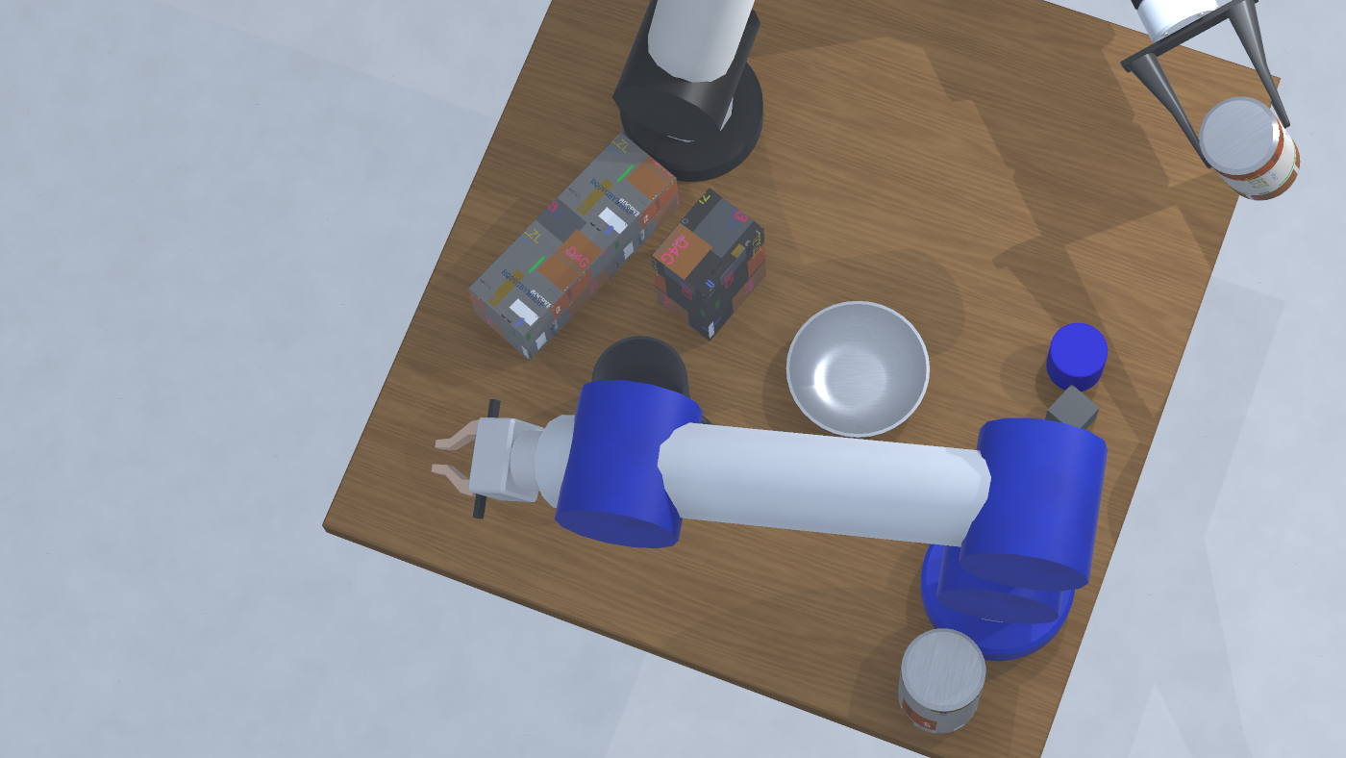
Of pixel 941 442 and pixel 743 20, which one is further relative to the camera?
pixel 941 442

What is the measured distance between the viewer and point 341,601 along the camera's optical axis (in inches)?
141.48

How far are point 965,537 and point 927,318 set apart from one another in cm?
42.3

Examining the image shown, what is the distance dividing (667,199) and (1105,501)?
0.501m

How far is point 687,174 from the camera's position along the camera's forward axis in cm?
275.4

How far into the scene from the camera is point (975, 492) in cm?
232.9

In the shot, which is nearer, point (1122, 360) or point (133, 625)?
point (1122, 360)

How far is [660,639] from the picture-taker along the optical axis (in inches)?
103.82

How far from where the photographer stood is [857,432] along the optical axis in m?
2.669

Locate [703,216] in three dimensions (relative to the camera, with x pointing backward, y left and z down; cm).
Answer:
(-262.8, -2.8, -14.9)

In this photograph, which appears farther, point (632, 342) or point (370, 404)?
point (370, 404)

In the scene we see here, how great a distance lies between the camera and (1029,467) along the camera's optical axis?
231.4 cm

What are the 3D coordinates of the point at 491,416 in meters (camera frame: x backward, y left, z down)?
(-2.525, 0.160, 0.034)

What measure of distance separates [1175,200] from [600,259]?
55.7 cm

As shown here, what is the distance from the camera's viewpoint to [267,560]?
3615 millimetres

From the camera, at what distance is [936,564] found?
2611mm

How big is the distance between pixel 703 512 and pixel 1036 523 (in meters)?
0.283
